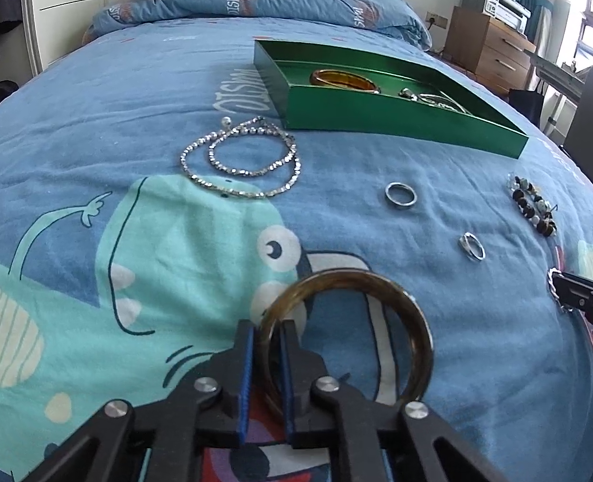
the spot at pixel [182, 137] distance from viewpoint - 19 cm
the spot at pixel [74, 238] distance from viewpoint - 12 cm
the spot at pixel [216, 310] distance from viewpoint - 12 cm
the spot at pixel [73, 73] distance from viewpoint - 35 cm
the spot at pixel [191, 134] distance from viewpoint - 19 cm
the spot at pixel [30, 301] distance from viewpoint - 10 cm
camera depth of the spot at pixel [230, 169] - 17 cm
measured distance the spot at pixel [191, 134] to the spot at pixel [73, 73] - 43 cm
